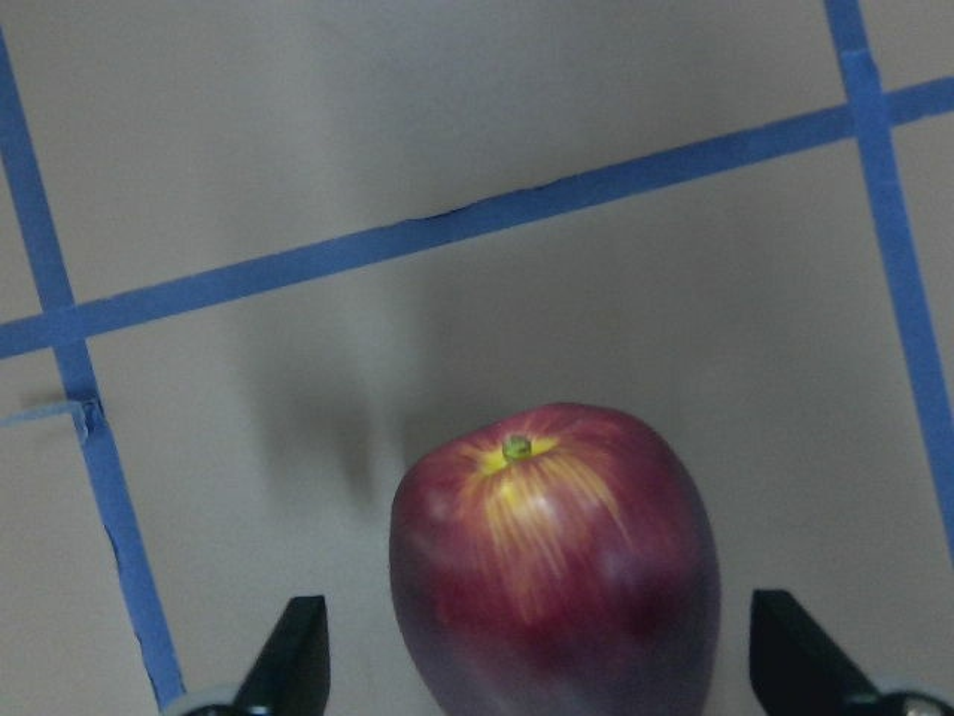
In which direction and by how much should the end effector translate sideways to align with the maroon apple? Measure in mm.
5 millimetres right
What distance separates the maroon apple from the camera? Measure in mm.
158 millimetres
